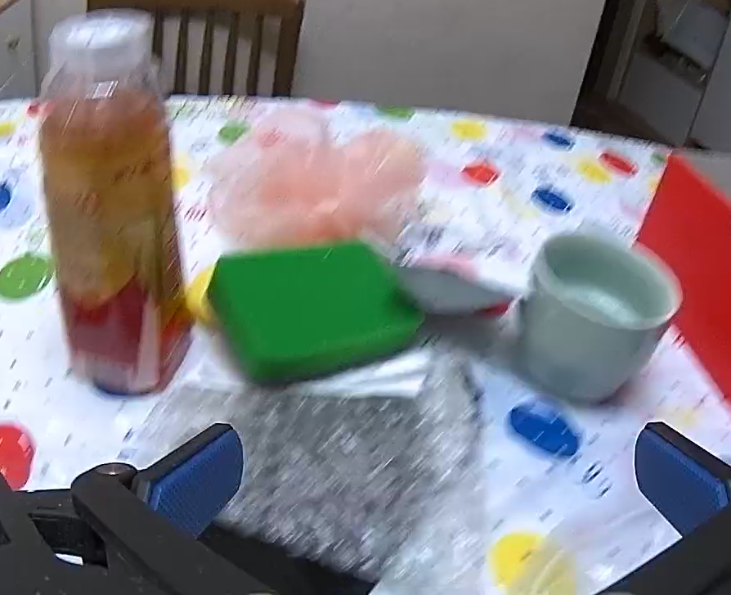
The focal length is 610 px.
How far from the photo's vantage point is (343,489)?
0.27 metres

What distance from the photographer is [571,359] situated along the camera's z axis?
318 millimetres

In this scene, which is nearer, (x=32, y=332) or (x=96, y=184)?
(x=96, y=184)

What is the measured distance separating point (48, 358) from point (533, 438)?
0.28 metres

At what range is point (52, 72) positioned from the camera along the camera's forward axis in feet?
0.72

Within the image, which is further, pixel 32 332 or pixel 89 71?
pixel 32 332

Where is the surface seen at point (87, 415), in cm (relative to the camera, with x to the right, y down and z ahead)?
(-14.6, 6.1, 29.5)

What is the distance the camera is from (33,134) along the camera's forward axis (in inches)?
20.54

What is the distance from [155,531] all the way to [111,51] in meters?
0.20

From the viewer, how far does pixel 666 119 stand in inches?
102.92

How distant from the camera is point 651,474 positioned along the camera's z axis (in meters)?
0.12

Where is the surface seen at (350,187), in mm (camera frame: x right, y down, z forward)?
(-10, -68, 375)

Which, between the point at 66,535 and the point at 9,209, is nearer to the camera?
the point at 66,535

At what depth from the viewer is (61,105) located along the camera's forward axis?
0.22 metres

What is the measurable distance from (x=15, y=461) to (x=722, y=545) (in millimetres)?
303

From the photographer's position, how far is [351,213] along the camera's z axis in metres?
0.37

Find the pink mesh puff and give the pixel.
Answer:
(315, 179)

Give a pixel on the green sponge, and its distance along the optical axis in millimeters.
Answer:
(315, 310), 316 millimeters

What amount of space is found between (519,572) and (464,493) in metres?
0.05
